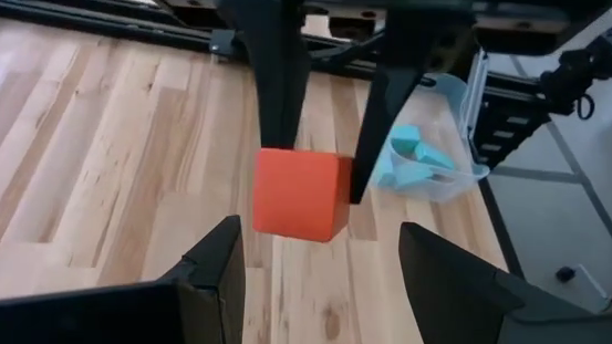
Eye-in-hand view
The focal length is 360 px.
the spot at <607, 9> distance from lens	117 mm.
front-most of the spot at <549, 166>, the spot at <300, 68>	The spot at <300, 68>.
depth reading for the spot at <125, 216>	398 mm.
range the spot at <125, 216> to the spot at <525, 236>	1756 mm.
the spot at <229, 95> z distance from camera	541 mm.
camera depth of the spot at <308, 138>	526 mm.
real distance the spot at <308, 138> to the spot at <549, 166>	1998 mm.
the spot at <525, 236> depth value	1631 mm.
